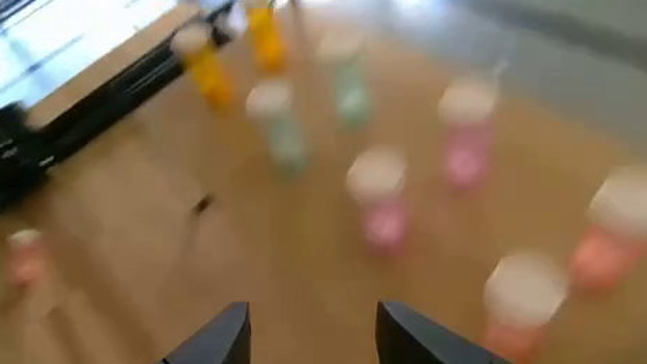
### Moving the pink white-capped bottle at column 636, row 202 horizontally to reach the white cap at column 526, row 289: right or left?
left

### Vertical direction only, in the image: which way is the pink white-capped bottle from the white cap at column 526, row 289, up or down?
up

